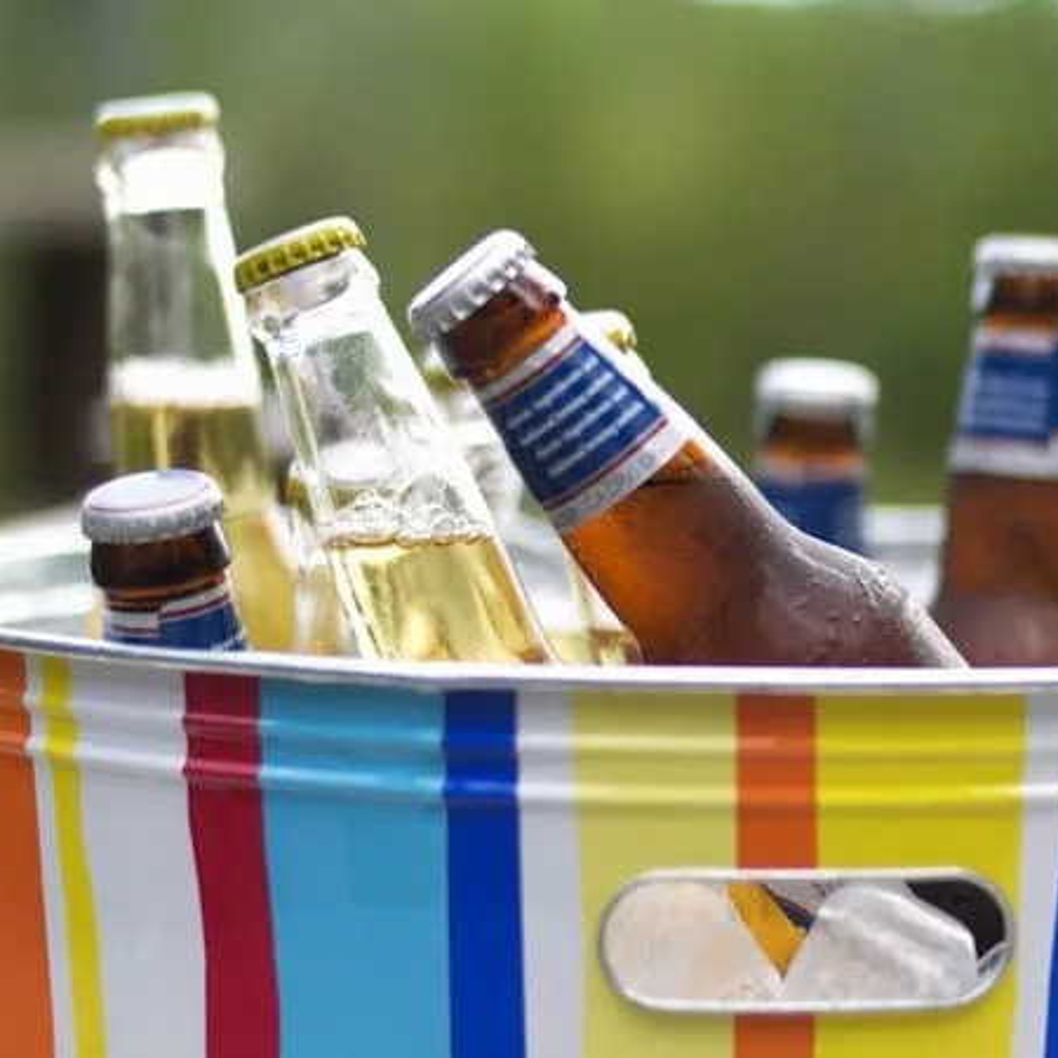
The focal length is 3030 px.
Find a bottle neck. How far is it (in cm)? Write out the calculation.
Location: (363, 412)
Edges: (295, 271), (426, 541)
Span in the image = sqrt((426 - 295)**2 + (541 - 271)**2) = 300 px
Actual span ~ 6.4 cm
Distance = focal length * actual span / span in the image = 3030 * 6.4 / 300 = 64.6 cm
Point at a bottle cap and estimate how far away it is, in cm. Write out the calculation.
Location: (469, 283)
Edges: (410, 330), (525, 238)
Span in the image = sqrt((525 - 410)**2 + (330 - 238)**2) = 147 px
Actual span ~ 2.9 cm
Distance = focal length * actual span / span in the image = 3030 * 2.9 / 147 = 59.8 cm
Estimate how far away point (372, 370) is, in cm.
64.8
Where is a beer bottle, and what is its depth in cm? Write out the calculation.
Location: (186, 337)
Edges: (135, 102), (262, 647)
Span in the image = sqrt((262 - 135)**2 + (647 - 102)**2) = 560 px
Actual span ~ 13.9 cm
Distance = focal length * actual span / span in the image = 3030 * 13.9 / 560 = 75.2 cm
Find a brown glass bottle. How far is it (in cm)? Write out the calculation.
Location: (654, 490)
Edges: (429, 283), (960, 664)
Span in the image = sqrt((960 - 429)**2 + (664 - 283)**2) = 654 px
Actual span ~ 13.7 cm
Distance = focal length * actual span / span in the image = 3030 * 13.7 / 654 = 63.5 cm
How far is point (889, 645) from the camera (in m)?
0.647
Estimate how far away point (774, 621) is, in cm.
64.7
